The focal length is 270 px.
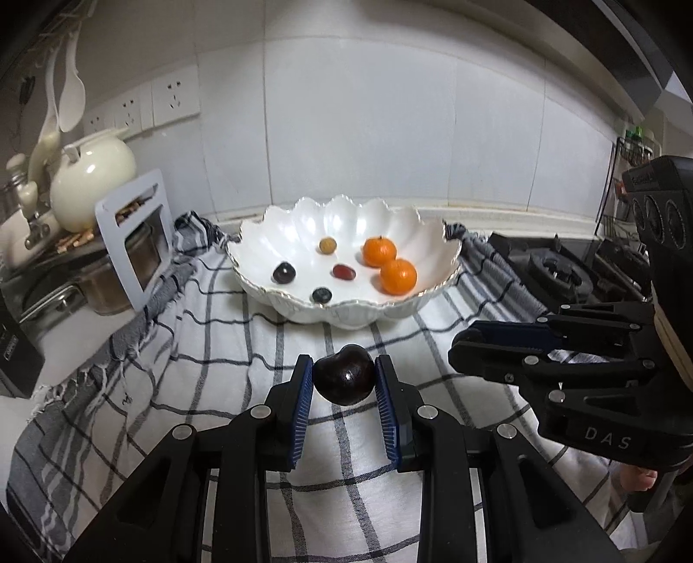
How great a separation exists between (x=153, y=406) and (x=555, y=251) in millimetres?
606

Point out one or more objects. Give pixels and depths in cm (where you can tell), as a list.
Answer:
- gas hob [559,269]: 30.1 cm
- cream teapot [93,184]
- white scalloped bowl [277,225]: 38.3 cm
- checked cloth [217,347]: 26.0 cm
- dark cherry [344,380]: 10.9 cm

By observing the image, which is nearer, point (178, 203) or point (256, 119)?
point (256, 119)

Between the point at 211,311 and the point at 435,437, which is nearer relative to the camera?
the point at 435,437

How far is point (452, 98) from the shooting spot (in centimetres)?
35.8

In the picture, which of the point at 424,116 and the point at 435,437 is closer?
the point at 435,437

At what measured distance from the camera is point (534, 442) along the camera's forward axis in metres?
0.164

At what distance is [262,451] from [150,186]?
0.406 m

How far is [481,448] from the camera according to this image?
63mm

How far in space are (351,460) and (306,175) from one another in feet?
1.356

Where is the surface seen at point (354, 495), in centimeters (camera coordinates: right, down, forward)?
(0.8, 14.3, 15.0)

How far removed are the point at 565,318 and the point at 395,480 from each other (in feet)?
0.519

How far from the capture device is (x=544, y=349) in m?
0.115

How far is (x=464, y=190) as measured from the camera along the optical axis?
1.576 ft

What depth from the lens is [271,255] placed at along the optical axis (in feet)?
1.183

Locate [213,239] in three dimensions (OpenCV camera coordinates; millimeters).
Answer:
(-221, -94, 410)

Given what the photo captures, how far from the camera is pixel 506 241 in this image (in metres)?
0.344

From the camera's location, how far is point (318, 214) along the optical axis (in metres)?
0.424
